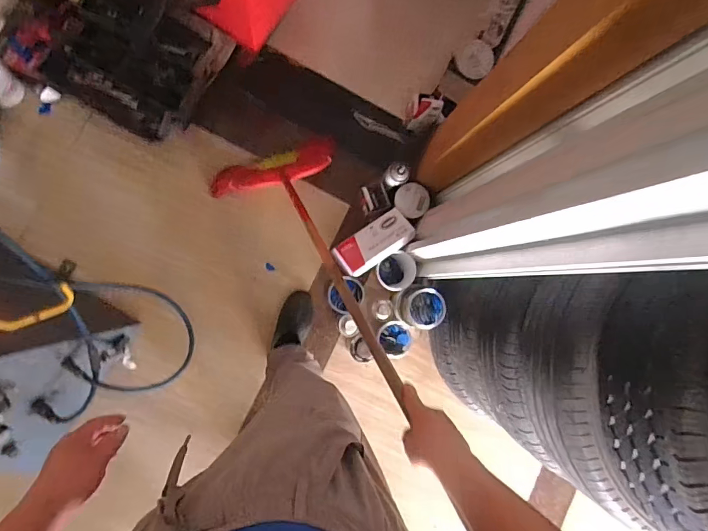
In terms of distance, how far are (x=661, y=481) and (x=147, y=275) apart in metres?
1.29

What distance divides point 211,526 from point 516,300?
67.9 cm

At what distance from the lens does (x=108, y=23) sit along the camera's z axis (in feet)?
3.56

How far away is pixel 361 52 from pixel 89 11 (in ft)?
2.40

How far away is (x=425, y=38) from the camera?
1.31 metres

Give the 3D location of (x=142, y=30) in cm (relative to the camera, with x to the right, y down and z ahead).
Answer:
(-54.2, -60.1, 108.9)

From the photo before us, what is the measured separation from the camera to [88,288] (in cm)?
115.5

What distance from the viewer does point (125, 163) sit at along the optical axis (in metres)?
1.24

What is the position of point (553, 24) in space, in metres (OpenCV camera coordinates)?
(0.323, -0.390, 0.689)

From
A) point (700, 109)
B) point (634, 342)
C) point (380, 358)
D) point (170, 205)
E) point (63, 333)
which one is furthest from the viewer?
point (170, 205)

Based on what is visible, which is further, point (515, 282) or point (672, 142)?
point (515, 282)

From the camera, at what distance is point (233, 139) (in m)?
1.28

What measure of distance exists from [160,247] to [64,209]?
0.28 meters

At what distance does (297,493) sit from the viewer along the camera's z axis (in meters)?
0.39

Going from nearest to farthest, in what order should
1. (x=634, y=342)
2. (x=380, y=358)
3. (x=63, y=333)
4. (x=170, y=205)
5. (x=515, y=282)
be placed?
(x=634, y=342) < (x=380, y=358) < (x=515, y=282) < (x=63, y=333) < (x=170, y=205)

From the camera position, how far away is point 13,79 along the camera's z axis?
3.665 ft

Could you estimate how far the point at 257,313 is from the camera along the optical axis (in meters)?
1.28

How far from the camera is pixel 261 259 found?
1.29 m

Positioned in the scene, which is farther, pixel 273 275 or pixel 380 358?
pixel 273 275

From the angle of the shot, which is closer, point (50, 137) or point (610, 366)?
point (610, 366)

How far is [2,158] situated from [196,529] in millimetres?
1238

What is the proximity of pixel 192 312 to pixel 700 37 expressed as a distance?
1.26 m

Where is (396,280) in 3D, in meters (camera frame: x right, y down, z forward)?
(0.132, 0.047, 1.320)
